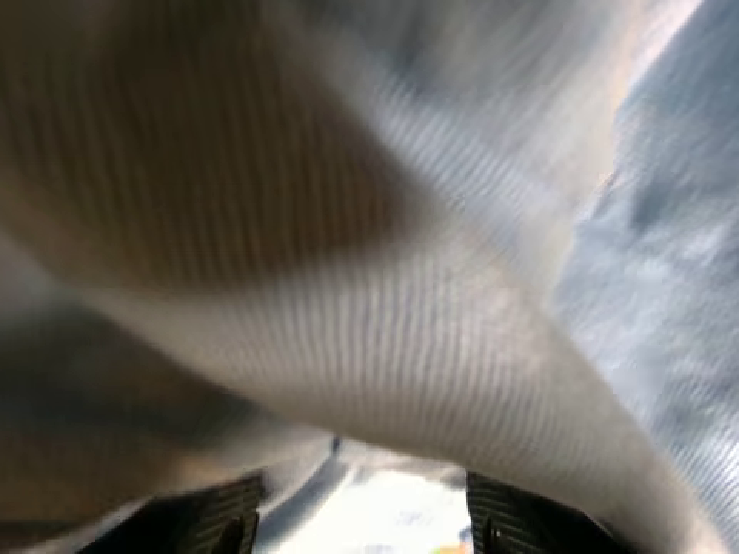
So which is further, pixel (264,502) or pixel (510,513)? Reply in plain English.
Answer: Between pixel (510,513) and pixel (264,502), the one that lies farther from the camera is pixel (264,502).
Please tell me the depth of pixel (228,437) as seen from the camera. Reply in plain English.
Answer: Pixel (228,437) sits 3.0 inches from the camera.
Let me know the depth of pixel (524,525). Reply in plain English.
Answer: Measured from the camera, pixel (524,525) is 2.5 inches away.
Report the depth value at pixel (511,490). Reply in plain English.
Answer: The z-distance from the camera to pixel (511,490) is 2.8 inches.
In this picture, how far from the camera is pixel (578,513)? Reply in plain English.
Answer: The camera's distance to pixel (578,513) comes out to 2.5 inches.
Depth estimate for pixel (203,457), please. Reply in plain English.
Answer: From the lens, pixel (203,457) is about 3.0 inches away.
